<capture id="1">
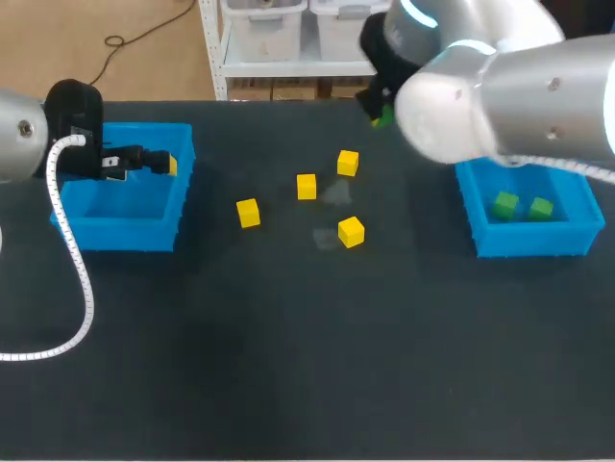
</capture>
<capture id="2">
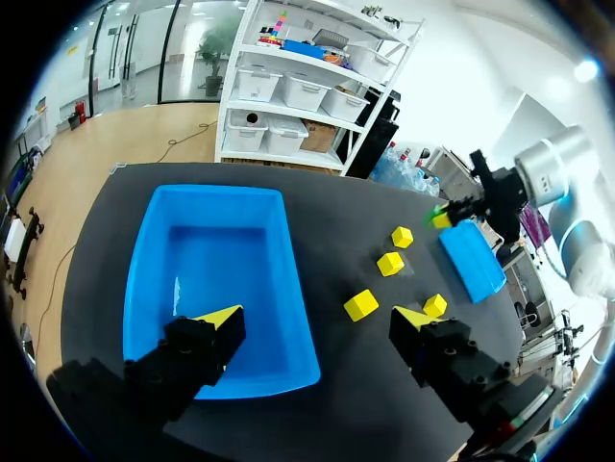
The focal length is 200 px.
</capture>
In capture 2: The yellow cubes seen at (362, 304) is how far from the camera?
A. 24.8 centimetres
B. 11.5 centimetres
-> A.
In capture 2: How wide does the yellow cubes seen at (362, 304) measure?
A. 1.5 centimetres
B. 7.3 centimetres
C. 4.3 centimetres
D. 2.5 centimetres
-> C.
